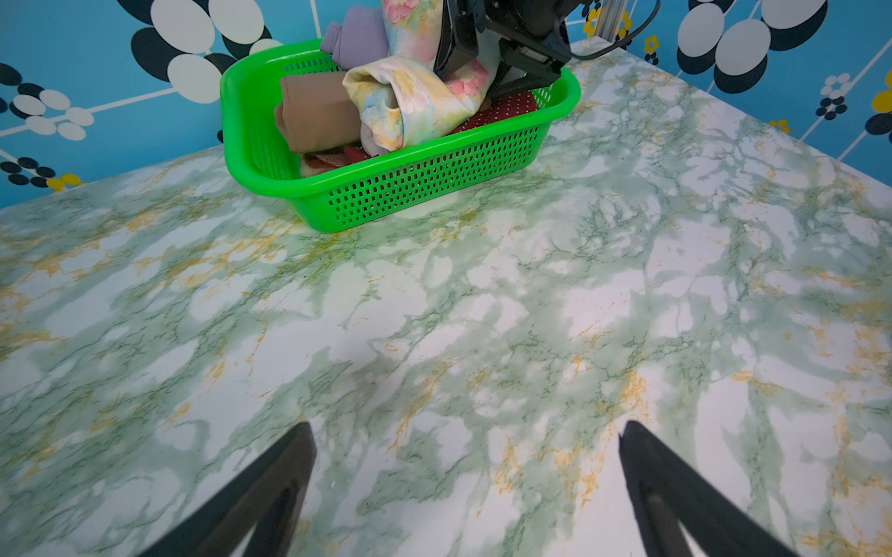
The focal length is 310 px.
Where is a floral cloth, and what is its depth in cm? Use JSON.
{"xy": [410, 107], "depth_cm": 28.7}
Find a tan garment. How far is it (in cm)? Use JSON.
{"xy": [317, 114], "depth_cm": 32.3}
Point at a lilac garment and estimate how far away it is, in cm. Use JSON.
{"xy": [354, 43], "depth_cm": 36.5}
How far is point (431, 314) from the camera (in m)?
0.303
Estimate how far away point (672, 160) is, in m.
0.449
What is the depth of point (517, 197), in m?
0.398
